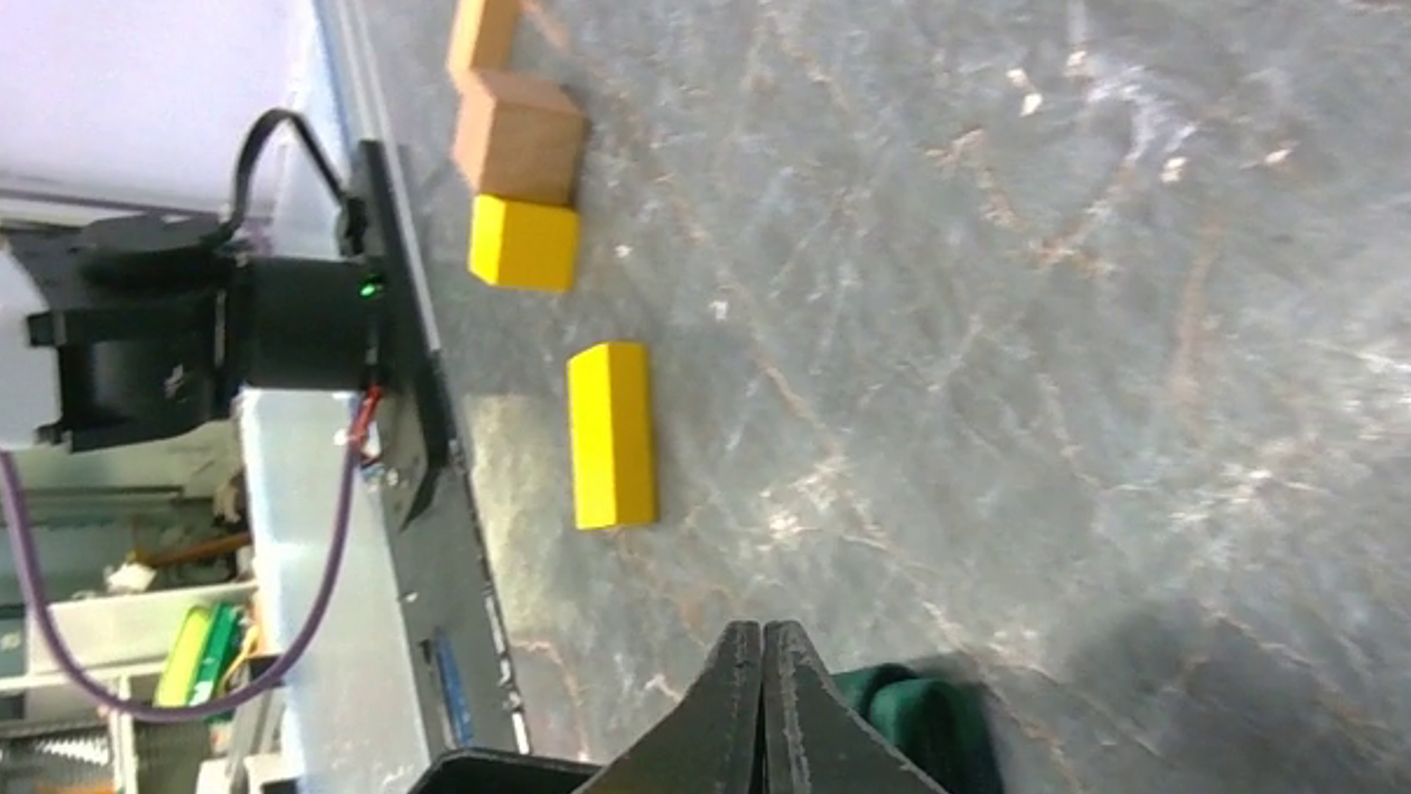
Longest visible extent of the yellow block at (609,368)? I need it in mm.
I'd put the yellow block at (609,368) at 50 mm.

